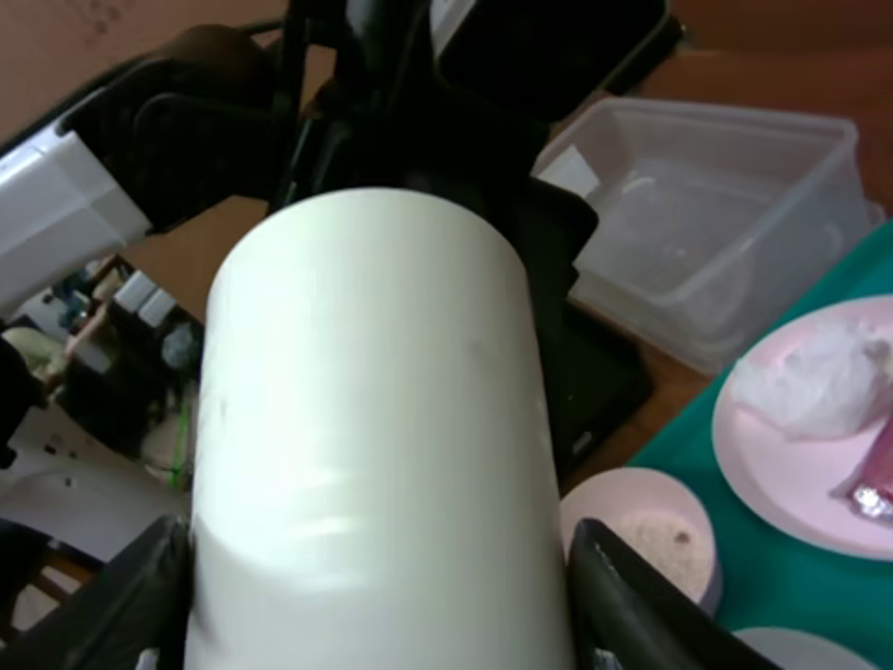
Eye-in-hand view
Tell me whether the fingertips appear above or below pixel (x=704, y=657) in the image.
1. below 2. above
2

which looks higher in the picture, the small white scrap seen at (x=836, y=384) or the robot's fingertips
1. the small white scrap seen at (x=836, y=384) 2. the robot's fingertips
1

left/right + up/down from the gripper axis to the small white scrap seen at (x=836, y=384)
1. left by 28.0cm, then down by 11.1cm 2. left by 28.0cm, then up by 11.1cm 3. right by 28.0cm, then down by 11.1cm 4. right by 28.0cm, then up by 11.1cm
3

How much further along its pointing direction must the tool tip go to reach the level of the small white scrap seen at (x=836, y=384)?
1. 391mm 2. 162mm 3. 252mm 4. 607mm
3

